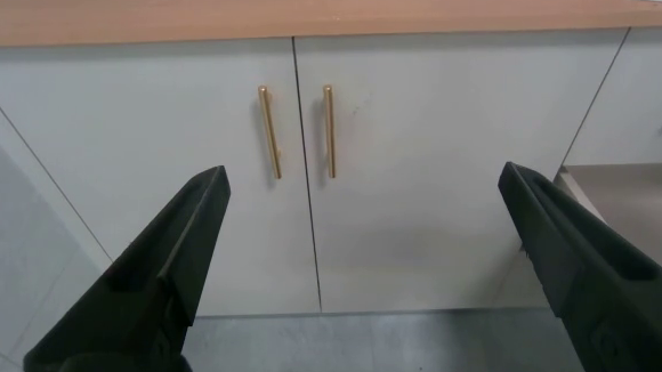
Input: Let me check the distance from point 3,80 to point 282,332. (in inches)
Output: Looks like 30.9 inches.
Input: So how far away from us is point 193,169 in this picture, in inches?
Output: About 22.7 inches.
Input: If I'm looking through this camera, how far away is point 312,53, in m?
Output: 0.456 meters, roughly.
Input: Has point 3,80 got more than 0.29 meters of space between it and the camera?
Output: yes
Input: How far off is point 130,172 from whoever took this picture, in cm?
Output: Approximately 57.9 centimeters.
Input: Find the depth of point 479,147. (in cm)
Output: I'd say 56.1 centimeters.
